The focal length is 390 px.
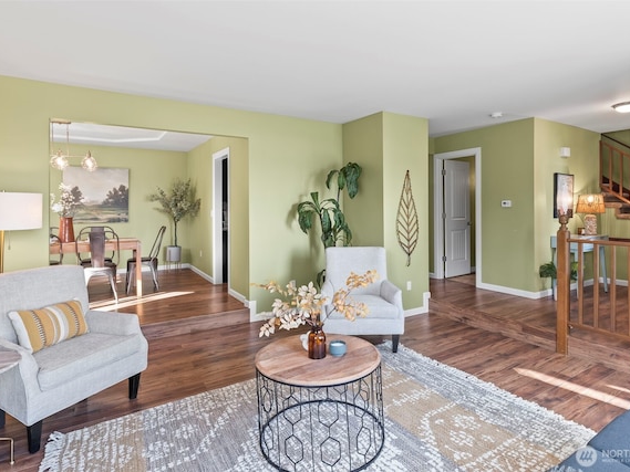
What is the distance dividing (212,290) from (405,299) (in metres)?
2.89

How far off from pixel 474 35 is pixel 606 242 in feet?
7.00

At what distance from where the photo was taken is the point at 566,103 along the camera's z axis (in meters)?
4.21

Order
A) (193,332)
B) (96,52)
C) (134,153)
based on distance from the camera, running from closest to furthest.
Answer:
(96,52), (193,332), (134,153)

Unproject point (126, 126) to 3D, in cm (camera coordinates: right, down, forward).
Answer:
(-189, -110, 392)

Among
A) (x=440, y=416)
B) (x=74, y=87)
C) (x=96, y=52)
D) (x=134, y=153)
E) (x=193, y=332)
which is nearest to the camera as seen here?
(x=440, y=416)

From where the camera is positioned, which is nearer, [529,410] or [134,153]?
[529,410]

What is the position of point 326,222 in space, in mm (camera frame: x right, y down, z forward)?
(136, -162, 4678)

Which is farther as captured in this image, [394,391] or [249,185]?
[249,185]

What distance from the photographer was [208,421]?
2.45m

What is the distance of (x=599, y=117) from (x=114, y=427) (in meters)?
6.14

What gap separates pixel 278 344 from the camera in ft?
8.02

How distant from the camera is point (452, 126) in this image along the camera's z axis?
5.37 metres

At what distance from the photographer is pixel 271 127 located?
4.65 metres

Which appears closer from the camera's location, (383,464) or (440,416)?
(383,464)

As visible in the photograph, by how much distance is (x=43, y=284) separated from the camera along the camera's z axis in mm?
2720

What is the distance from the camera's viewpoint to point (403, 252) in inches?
188

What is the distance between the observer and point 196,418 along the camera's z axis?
98.1 inches

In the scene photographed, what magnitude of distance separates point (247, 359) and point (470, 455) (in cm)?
205

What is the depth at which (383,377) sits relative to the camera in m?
3.04

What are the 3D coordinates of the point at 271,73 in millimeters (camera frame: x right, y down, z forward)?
(-366, -1386, 3286)

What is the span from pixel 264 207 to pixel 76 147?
14.7 ft

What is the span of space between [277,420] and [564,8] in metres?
3.03
